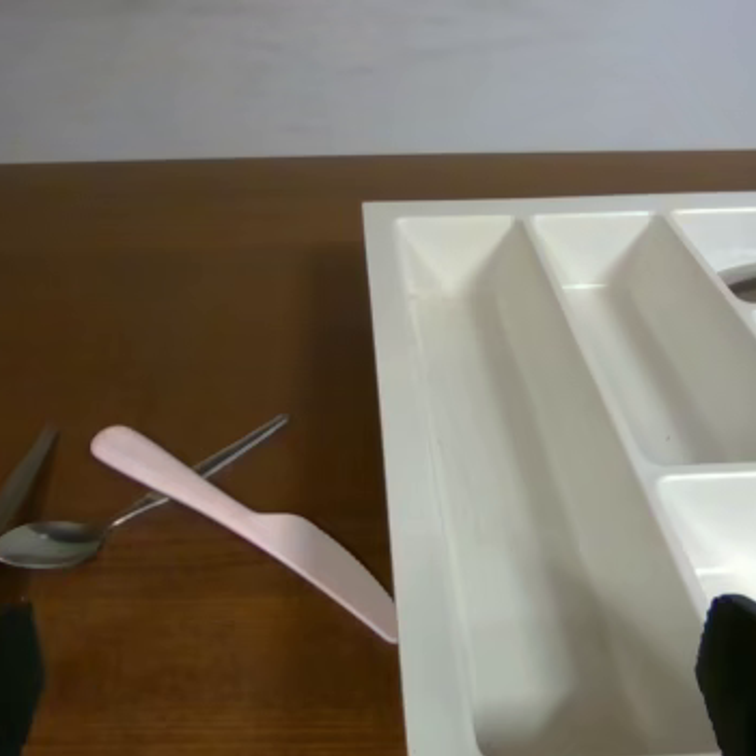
Must the jaws be moved left so they line up with the metal spoon at pixel (44,546)? Write 1 for yes and 0 for no.
1
If the hand keeps moving straight where it points, how far until the fingertips are level with the tray at pixel (627,474)? Don't use digits.
fifteen centimetres
Going 7 centimetres along the direction the fingers point: short of the metal spoon at pixel (44,546) still? Write 1 for yes and 0 for no.
1
Give the horizontal offset in the image from the fingertips to the tray at pixel (627,474). Don't use digits.
right by nine centimetres
